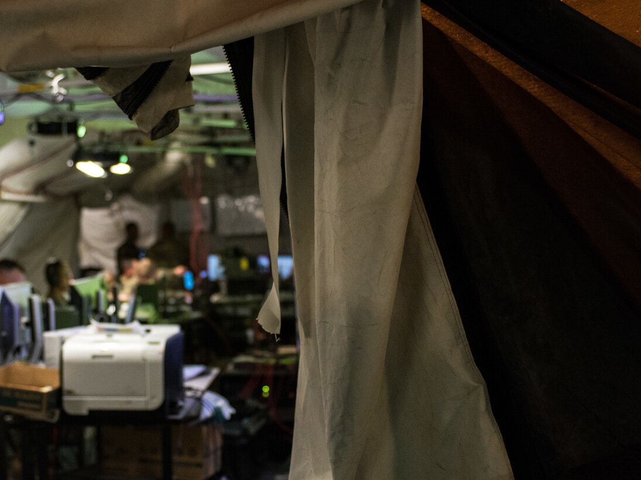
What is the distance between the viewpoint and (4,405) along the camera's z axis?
367 cm

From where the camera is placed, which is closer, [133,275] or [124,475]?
[124,475]

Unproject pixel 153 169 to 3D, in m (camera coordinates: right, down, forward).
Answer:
(-2.83, -1.20, 13.14)

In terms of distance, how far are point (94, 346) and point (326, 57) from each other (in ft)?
8.35

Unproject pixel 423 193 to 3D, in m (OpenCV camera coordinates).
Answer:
(0.21, -0.10, 1.72)

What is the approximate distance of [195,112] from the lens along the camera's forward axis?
8.30 metres

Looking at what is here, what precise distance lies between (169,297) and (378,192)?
794cm

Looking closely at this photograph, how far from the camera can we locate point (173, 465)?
413 cm

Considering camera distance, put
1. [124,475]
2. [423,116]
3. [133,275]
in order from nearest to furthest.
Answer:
[423,116] → [124,475] → [133,275]

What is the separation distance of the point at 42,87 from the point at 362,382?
481 cm

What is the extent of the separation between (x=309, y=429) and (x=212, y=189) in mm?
11946

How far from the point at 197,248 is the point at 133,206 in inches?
62.0

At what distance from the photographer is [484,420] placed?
5.31ft

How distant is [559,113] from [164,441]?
2707 mm

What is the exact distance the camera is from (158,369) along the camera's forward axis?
3.70m

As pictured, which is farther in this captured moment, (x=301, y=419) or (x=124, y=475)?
(x=124, y=475)

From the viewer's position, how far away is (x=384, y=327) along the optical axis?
1.54 m

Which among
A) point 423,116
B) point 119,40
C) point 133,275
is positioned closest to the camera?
point 119,40

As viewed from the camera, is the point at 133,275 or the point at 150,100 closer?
the point at 150,100

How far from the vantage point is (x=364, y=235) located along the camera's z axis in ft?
5.10

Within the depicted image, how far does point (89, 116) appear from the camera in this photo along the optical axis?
26.8 ft

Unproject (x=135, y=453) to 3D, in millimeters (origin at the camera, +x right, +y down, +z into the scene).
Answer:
(-1005, 1167, 4147)

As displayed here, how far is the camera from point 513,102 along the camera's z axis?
5.80 ft
